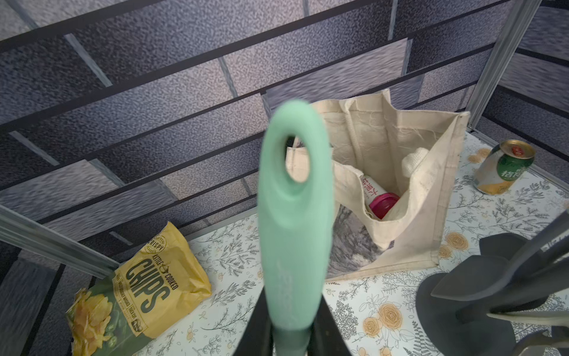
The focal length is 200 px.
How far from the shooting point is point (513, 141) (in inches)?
16.73

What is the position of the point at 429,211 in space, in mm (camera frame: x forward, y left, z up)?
(336, -239, -54)

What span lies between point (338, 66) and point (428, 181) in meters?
0.31

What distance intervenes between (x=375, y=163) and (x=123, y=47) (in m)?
0.48

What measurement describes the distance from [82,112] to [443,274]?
2.327ft

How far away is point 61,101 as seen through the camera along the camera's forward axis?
0.31 meters

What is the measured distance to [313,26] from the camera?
14.52 inches

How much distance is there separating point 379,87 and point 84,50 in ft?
1.85

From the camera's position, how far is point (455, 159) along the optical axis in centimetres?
27.0

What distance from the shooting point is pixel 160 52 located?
1.035ft

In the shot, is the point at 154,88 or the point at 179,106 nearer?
the point at 154,88

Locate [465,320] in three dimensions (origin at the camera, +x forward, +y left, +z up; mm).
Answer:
(339, -303, -229)

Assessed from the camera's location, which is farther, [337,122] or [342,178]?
[337,122]

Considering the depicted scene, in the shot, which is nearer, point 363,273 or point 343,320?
point 343,320

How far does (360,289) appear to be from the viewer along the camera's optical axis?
1.347 ft

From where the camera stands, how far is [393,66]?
18.71 inches

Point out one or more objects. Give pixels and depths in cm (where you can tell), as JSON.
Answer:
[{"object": "yellow bag", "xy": [148, 286], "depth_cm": 41.5}, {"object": "beige canvas tote", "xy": [425, 191], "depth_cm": 22.6}, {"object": "mint-green utensil handle", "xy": [294, 215]}]

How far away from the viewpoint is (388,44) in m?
0.44
